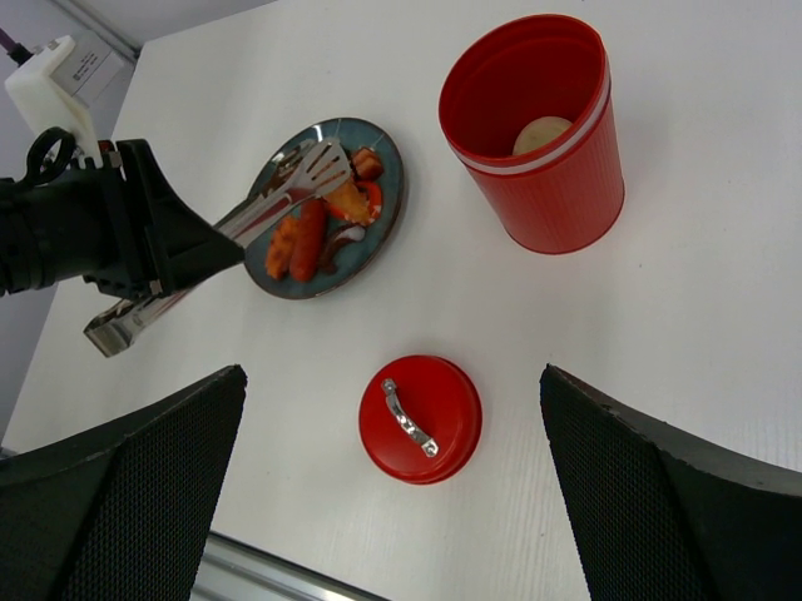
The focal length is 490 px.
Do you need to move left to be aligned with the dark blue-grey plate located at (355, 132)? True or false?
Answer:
true
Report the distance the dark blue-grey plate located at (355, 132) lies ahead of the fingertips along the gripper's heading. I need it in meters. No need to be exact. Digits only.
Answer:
0.41
